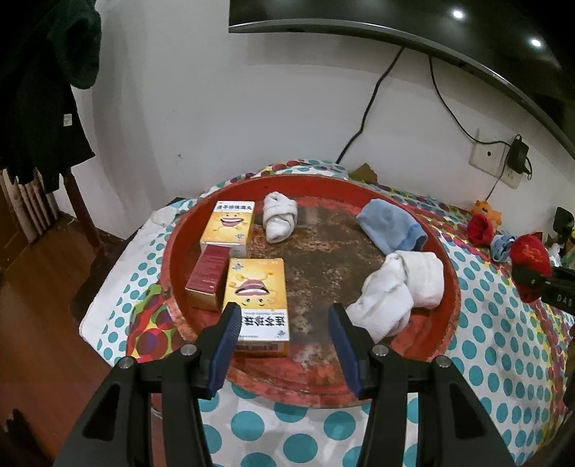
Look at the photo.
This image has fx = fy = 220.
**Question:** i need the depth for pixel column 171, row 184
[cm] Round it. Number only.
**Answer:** 63

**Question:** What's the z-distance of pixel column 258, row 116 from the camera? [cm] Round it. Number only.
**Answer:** 43

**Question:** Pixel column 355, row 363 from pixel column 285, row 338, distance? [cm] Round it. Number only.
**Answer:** 8

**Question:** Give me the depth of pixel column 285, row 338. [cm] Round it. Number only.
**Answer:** 15

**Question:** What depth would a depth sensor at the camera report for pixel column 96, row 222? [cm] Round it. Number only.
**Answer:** 104

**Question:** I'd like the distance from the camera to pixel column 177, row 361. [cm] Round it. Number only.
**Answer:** 7

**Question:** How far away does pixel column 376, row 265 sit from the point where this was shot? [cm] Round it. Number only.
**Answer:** 25

